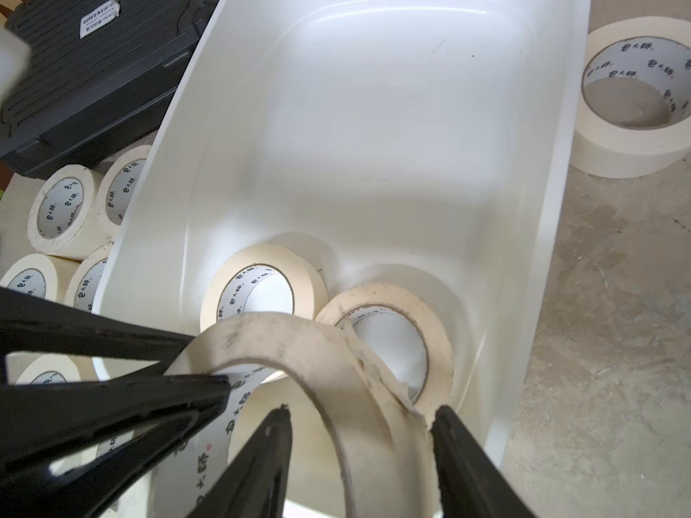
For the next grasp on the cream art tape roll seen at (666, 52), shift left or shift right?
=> right
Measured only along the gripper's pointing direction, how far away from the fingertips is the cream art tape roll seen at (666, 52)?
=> 220 mm
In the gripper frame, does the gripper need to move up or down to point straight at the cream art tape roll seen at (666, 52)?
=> up
